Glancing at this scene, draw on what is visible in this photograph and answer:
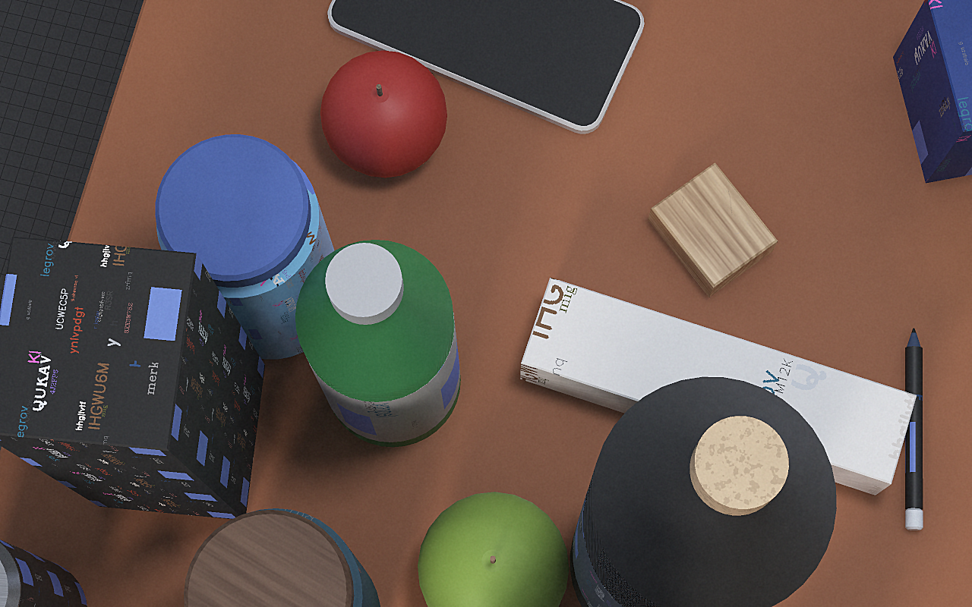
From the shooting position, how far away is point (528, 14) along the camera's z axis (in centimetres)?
94.5

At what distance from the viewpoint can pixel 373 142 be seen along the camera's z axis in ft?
2.904

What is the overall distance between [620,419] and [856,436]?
0.231 meters

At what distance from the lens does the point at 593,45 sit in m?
0.941

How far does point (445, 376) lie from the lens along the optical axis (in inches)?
32.04

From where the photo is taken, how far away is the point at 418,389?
2.578 ft

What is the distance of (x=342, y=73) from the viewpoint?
89.5 centimetres

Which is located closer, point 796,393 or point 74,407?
point 74,407

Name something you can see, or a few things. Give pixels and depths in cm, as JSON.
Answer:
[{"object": "jar", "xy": [247, 231], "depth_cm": 77.0}, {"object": "bottle", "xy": [704, 501], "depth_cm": 59.6}]

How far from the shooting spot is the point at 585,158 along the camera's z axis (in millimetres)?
935

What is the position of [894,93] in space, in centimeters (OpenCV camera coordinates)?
(21.0, -10.8, 94.2)

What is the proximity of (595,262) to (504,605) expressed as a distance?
0.191 m

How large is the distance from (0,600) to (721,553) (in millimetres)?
311

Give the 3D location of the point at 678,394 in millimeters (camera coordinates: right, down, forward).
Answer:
(69, 33, 656)

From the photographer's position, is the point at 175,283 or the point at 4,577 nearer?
the point at 175,283

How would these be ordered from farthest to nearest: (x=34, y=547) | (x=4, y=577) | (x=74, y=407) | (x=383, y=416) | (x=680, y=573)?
(x=34, y=547)
(x=383, y=416)
(x=4, y=577)
(x=74, y=407)
(x=680, y=573)

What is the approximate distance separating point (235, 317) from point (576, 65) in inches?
9.48

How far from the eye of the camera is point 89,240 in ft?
3.041
